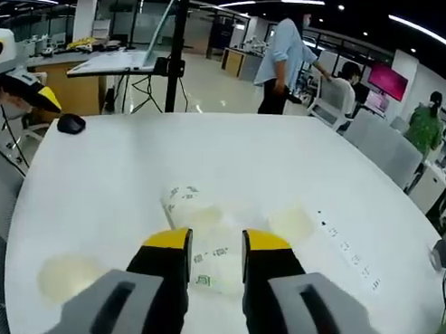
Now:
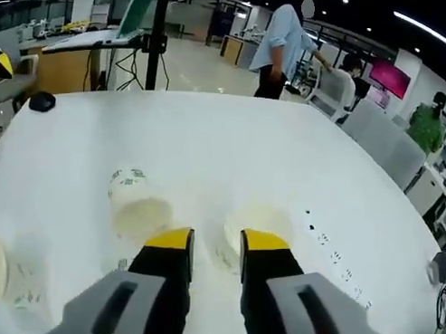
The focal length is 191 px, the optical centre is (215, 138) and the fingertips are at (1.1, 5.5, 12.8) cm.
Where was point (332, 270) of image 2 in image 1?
[342, 255]
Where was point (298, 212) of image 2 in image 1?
[312, 212]
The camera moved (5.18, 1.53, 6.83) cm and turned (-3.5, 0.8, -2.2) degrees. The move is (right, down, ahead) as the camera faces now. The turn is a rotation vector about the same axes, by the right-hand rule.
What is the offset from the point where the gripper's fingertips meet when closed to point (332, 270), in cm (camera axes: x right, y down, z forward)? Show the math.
Same point in image 1: (342, 255)
Lens distortion: too large to triangulate
Depth by eye ~ 20.7 cm
Right of the camera ~ 18.7 cm
Down from the camera ~ 21.0 cm
From the fingertips = (right, down, depth) - fingertips = (18.7, 21.0, 20.7) - (1.1, 5.5, 12.8) = (17.6, 15.5, 7.9) cm
Between the fingers? no
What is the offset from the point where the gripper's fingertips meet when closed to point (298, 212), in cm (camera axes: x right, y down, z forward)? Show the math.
Same point in image 1: (312, 212)
Lens distortion: too large to triangulate
Depth by eye ~ 30.2 cm
Right of the camera ~ 14.8 cm
Down from the camera ~ 13.2 cm
From the fingertips = (right, down, depth) - fingertips = (14.8, 13.2, 30.2) - (1.1, 5.5, 12.8) = (13.7, 7.7, 17.4) cm
Between the fingers? no
